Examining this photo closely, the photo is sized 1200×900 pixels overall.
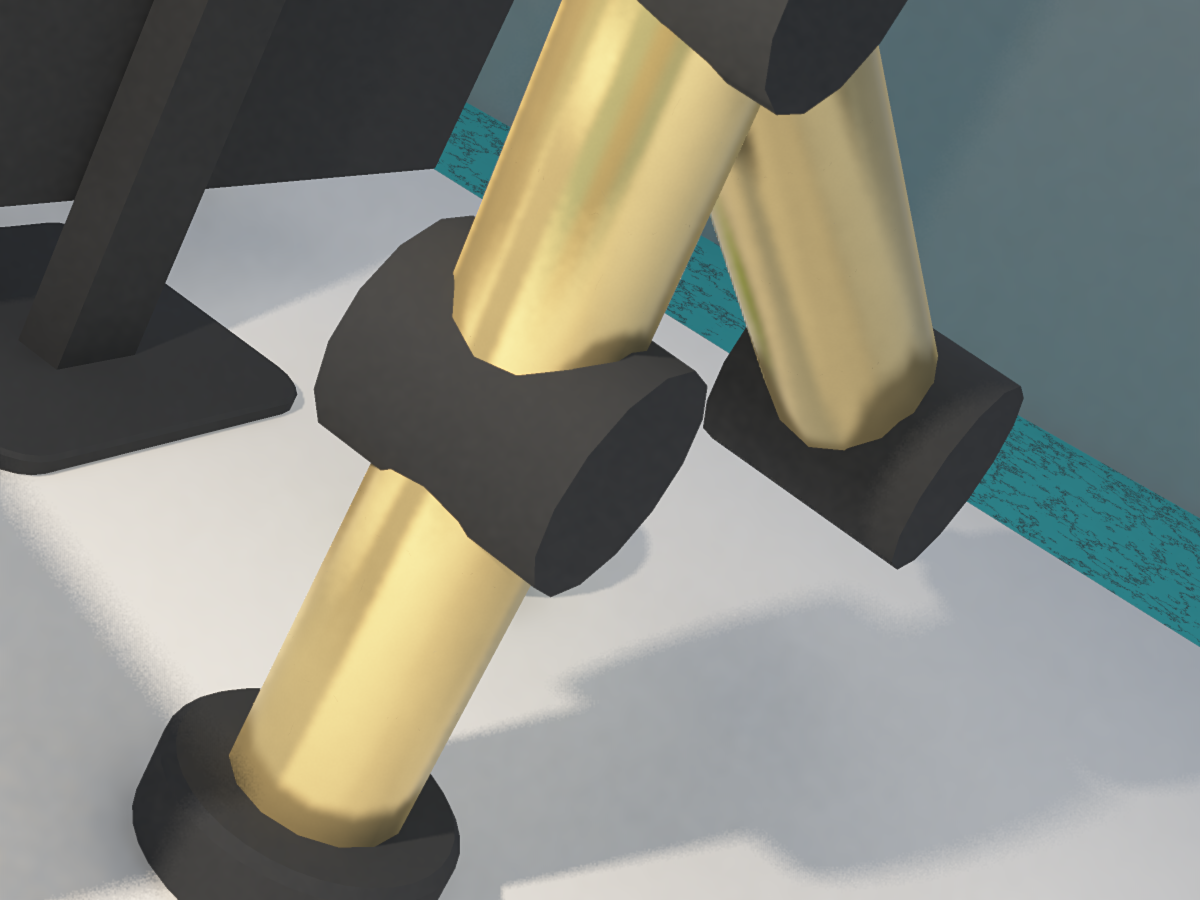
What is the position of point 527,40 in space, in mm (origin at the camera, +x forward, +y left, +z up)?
(4049, 137, 776)

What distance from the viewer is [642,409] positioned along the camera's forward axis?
0.64 metres

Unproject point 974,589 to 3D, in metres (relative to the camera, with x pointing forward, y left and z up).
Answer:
(1.279, -0.224, -0.083)

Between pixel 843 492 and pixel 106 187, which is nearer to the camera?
pixel 843 492

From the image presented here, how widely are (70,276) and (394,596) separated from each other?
0.35 metres

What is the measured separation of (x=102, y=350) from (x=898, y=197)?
1.442ft

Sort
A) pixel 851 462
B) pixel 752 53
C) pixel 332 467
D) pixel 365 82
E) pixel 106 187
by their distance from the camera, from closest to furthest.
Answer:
pixel 752 53, pixel 851 462, pixel 106 187, pixel 332 467, pixel 365 82

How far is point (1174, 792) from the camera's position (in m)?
1.16

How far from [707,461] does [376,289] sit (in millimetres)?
621

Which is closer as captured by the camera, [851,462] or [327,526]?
[851,462]

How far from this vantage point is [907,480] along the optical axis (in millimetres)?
787

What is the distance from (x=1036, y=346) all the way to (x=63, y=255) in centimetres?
318.9

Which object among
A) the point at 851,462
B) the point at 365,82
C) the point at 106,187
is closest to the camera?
the point at 851,462

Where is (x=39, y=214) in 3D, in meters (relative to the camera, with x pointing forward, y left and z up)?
(1.127, 0.296, 0.124)

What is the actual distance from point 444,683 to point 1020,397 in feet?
0.88

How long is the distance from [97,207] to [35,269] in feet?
0.39

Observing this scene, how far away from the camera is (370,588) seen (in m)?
0.68

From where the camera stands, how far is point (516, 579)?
681 millimetres

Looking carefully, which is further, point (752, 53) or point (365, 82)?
point (365, 82)

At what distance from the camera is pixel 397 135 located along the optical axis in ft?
3.81

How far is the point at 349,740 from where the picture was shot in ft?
2.28

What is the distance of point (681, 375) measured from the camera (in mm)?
650

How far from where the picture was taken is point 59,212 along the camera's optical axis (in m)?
1.14
